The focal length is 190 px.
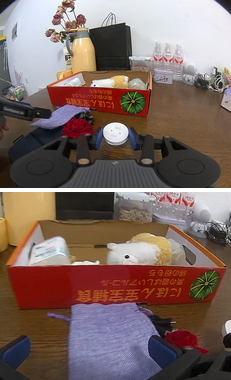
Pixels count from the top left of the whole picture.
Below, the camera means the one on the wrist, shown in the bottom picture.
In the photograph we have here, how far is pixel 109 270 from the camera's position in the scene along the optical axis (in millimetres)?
227

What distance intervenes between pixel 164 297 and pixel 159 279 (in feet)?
0.124

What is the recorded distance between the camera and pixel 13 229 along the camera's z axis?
39.7 cm

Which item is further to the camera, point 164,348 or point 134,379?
point 134,379

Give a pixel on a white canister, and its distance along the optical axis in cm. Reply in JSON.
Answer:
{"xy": [49, 250], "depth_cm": 27.1}

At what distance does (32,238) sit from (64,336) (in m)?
0.207

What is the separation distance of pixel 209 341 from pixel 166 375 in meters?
0.200

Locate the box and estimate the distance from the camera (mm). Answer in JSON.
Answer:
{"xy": [115, 286], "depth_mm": 244}

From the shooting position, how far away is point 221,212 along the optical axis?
69.9 cm

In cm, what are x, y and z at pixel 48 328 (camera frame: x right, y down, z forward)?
(-8.4, 5.4, 22.0)

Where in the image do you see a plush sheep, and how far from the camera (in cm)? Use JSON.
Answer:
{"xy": [141, 249], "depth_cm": 29.7}

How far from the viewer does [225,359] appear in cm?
8.0

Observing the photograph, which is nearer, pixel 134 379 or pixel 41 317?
pixel 134 379

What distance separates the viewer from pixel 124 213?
0.545m

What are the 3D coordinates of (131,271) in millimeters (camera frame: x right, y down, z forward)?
(20, -19, 234)

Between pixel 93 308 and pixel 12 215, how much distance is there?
0.328 m

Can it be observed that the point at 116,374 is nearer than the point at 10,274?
Yes

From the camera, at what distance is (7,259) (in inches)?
14.39

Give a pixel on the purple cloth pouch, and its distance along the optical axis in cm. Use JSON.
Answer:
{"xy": [108, 339], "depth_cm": 19.8}

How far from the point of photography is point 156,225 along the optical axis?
1.466ft

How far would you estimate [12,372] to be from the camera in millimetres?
64
